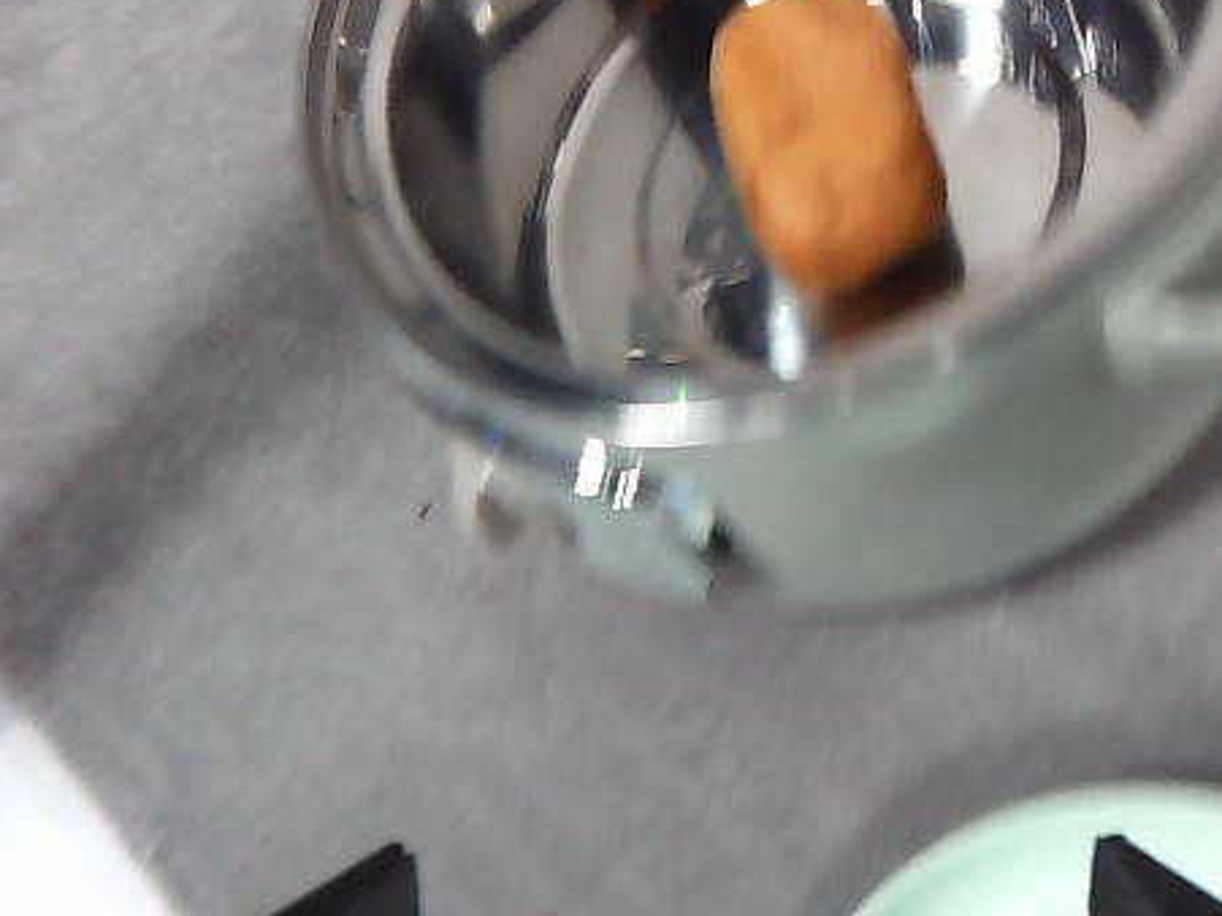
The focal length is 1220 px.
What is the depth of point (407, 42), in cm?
32.8
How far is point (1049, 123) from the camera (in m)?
0.356
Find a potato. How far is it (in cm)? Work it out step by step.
Position in the image: (825, 136)
Opposite edges: (731, 170), (917, 111)
Span in the image = sqrt((917 - 731)^2 + (170 - 111)^2) = 195 px
Real span: about 4.9 cm
Depth = focal length * real span / span in the image = 1220 * 4.9 / 195 = 30.7 cm
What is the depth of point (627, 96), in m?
0.359
